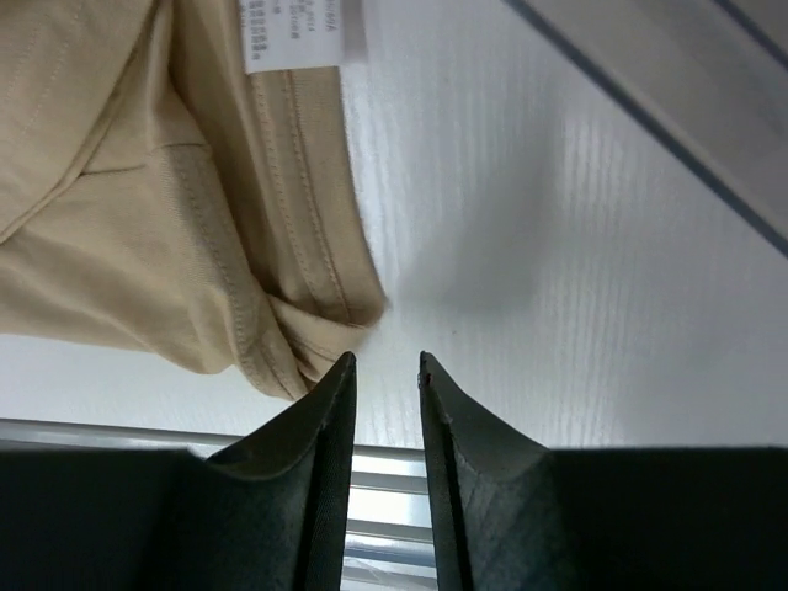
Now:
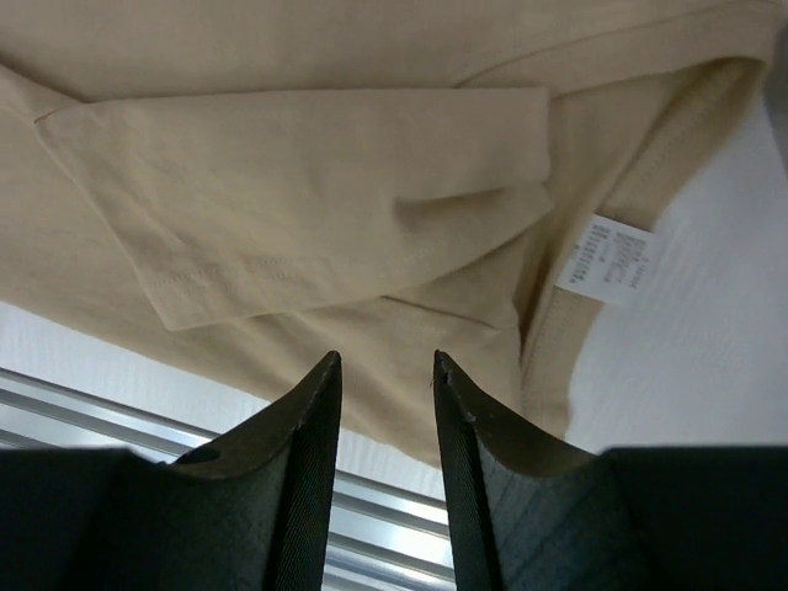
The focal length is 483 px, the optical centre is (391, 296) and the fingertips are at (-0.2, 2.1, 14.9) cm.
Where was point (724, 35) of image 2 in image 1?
out of view
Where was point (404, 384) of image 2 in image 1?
[148, 267]
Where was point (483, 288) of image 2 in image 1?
[160, 116]
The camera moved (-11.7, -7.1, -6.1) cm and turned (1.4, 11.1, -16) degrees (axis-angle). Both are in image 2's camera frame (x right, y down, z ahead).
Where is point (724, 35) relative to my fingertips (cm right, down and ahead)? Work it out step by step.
Match in image 1: out of view, so can't triangulate
Estimated depth: about 14.8 cm
Right of the camera = (x - centre x) * depth / focal length = (724 - 391) * 14.8 / 483 = 10.2 cm
Down from the camera = (y - centre y) * depth / focal length = (35 - 296) * 14.8 / 483 = -8.0 cm
Offset = (right, down, depth) - fingertips = (10.2, -8.0, 14.8) - (-0.2, 2.1, 14.9) = (10.4, -10.1, -0.1) cm
Would the fingertips close on that exact spot? no
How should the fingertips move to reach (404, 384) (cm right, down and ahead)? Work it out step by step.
Match in image 1: (148, 267)
Lens distortion: small
Corrected for the turn = (148, 267) rotated by (-1.4, -11.1, 16) degrees = (38, 188)
Parallax in x = 38 - 404 = -366 px
Pixels from centre = 38 - 391 = -353 px
Depth = (focal length * move right - pixels from centre * move ahead) / parallax = (483 * (-11.7) - (-353) * (-6.1)) / (-366) = (-5651.1 - 2153.3) / (-366) = -7804.4 / (-366) = 21.3 cm
Right of the camera = (x - centre x) * depth / focal length = (404 - 391) * 21.3 / 483 = 0.6 cm
Down from the camera = (y - centre y) * depth / focal length = (384 - 296) * 21.3 / 483 = 3.9 cm
Offset = (right, down, depth) - fingertips = (0.6, 3.9, 21.3) - (-0.2, 2.1, 14.9) = (0.8, 1.8, 6.4) cm
Would the fingertips close on that exact spot? no
